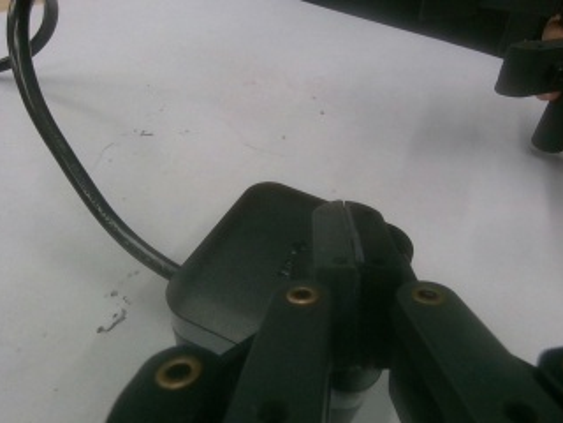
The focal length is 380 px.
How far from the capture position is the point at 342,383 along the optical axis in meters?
0.075

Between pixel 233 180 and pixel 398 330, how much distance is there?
166 millimetres

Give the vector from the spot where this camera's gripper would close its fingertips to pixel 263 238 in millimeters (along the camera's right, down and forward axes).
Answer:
(-22, 1, 3)

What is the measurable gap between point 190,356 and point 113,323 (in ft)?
0.360

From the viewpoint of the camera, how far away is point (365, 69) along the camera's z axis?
0.346m

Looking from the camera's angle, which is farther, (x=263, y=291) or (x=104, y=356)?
(x=104, y=356)

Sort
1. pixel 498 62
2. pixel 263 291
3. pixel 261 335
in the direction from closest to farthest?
pixel 261 335
pixel 263 291
pixel 498 62

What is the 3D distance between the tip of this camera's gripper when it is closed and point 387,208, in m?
0.114

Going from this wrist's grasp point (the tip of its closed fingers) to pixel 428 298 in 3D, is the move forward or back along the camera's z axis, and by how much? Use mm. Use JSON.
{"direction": "back", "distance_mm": 43}

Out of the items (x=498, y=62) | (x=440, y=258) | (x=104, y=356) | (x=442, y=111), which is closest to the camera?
(x=104, y=356)

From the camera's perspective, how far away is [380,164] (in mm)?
246

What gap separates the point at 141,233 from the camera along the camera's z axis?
18.9cm

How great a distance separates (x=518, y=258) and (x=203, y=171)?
0.182 meters

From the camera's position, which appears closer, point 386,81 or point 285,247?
point 285,247

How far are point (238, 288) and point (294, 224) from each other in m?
0.029

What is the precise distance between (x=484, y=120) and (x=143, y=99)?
0.265 m

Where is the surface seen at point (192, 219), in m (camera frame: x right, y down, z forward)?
(-0.045, 0.004, 0.198)

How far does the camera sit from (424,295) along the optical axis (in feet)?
0.231

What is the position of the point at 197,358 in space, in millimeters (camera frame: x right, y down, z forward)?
(-13, 23, 61)

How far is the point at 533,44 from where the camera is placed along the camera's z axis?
15.2 cm

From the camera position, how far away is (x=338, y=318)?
75 millimetres

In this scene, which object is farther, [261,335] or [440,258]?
[440,258]

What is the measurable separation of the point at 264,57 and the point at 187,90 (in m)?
0.091

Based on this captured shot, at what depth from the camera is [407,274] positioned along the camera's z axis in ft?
0.253

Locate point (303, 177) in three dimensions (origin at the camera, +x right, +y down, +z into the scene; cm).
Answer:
(1.4, -2.1, 22.9)

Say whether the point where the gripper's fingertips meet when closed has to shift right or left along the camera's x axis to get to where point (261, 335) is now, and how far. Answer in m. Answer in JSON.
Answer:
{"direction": "left", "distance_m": 0.020}

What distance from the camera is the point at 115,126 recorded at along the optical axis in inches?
9.77
